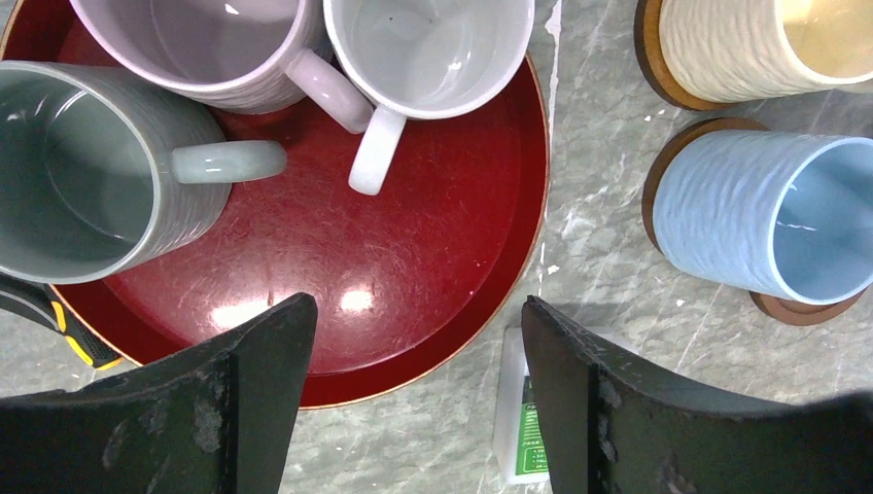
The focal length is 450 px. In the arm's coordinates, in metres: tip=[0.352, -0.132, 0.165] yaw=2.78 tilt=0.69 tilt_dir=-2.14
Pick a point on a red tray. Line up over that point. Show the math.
Red tray: at (408, 257)
Spot straight below the gripper: (387, 227)
Offset right in the image ≈ 0.014 m
Offset up in the image ≈ -0.020 m
Image right, in the arm's axes = (cos(yaw), sin(yaw)) = (cos(2.78), sin(2.78)) = (-0.935, 0.354)
Image up, in the arm's axes = (-sin(yaw), cos(yaw)) = (-0.354, -0.935)
Move = offset right * image right + offset up * image up = 0.014 * (-0.935, 0.354) + (-0.020) * (-0.354, -0.935) = (-0.006, 0.024) m
Goal = tip + move = (0.352, -0.132) + (-0.006, 0.024) = (0.346, -0.108) m
Length of the move = sqrt((-0.006)^2 + 0.024^2) = 0.025 m
Already lined up (within 0.02 m)? 0.025 >= 0.02, so no
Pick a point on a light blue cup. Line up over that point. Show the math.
Light blue cup: at (762, 215)
Spot straight below the gripper: (387, 227)
Offset right in the image ≈ 0.187 m
Offset up in the image ≈ 0.020 m
Image right, in the arm's axes = (cos(yaw), sin(yaw)) = (cos(2.78), sin(2.78)) = (-0.935, 0.354)
Image up, in the arm's axes = (-sin(yaw), cos(yaw)) = (-0.354, -0.935)
Move = offset right * image right + offset up * image up = 0.187 * (-0.935, 0.354) + 0.020 * (-0.354, -0.935) = (-0.182, 0.047) m
Goal = tip + move = (0.352, -0.132) + (-0.182, 0.047) = (0.170, -0.085) m
Length of the move = sqrt((-0.182)^2 + 0.047^2) = 0.188 m
Already lined up (within 0.02 m)? 0.188 >= 0.02, so no
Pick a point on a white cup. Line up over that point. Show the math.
White cup: at (428, 51)
Spot straight below the gripper: (387, 227)
Offset right in the image ≈ 0.025 m
Offset up in the image ≈ 0.108 m
Image right, in the arm's axes = (cos(yaw), sin(yaw)) = (cos(2.78), sin(2.78)) = (-0.935, 0.354)
Image up, in the arm's axes = (-sin(yaw), cos(yaw)) = (-0.354, -0.935)
Move = offset right * image right + offset up * image up = 0.025 * (-0.935, 0.354) + 0.108 * (-0.354, -0.935) = (-0.062, -0.092) m
Goal = tip + move = (0.352, -0.132) + (-0.062, -0.092) = (0.290, -0.224) m
Length of the move = sqrt((-0.062)^2 + (-0.092)^2) = 0.111 m
Already lined up (within 0.02 m)? 0.111 >= 0.02, so no
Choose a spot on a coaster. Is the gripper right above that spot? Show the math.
Coaster: at (792, 313)
Spot straight below the gripper: (387, 227)
Offset right in the image ≈ 0.321 m
Offset up in the image ≈ -0.072 m
Image right, in the arm's axes = (cos(yaw), sin(yaw)) = (cos(2.78), sin(2.78)) = (-0.935, 0.354)
Image up, in the arm's axes = (-sin(yaw), cos(yaw)) = (-0.354, -0.935)
Move = offset right * image right + offset up * image up = 0.321 * (-0.935, 0.354) + (-0.072) * (-0.354, -0.935) = (-0.275, 0.181) m
Goal = tip + move = (0.352, -0.132) + (-0.275, 0.181) = (0.077, 0.049) m
Length of the move = sqrt((-0.275)^2 + 0.181^2) = 0.329 m
Lined up (within 0.02 m)? 0.329 >= 0.02, so no
